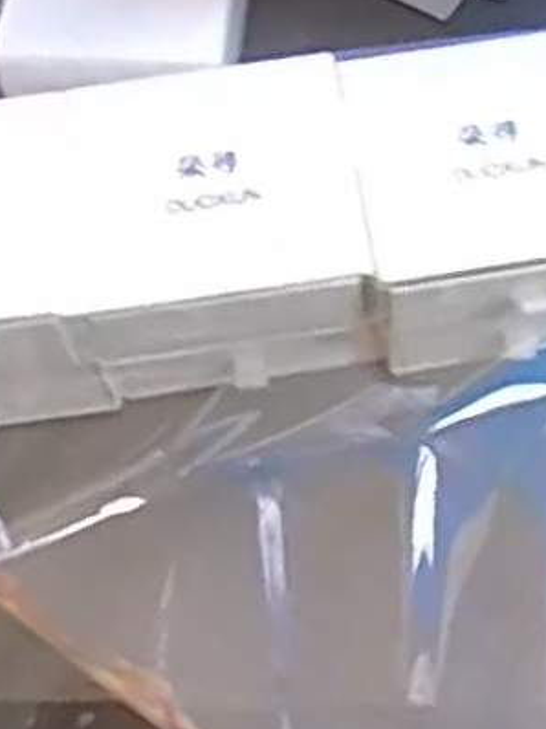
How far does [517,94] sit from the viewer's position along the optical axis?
0.426 meters

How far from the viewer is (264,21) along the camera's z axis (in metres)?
0.553

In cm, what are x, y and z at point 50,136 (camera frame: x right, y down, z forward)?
(-7.5, -7.7, 43.5)

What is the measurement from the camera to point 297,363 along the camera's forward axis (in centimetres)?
46.2

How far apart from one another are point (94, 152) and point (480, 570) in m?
0.189

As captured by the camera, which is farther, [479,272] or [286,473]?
[286,473]

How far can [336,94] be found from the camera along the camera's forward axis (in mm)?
432

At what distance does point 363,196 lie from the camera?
0.409 metres

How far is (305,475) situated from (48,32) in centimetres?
20.5

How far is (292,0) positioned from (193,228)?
18.0 centimetres

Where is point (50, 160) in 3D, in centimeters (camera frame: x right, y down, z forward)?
(-7.4, -6.8, 43.0)

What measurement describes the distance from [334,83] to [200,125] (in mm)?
48

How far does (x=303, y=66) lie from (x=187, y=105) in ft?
0.137

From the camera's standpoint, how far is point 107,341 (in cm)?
42.2

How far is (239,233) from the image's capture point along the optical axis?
0.412 m

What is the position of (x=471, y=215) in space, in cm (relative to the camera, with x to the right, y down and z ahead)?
(6.3, -4.7, 40.5)

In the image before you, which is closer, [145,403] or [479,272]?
[479,272]

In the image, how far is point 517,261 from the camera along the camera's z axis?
0.401 m

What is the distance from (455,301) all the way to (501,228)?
0.027 meters

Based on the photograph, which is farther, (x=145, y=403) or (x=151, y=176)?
(x=145, y=403)

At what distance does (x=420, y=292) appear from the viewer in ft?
1.324
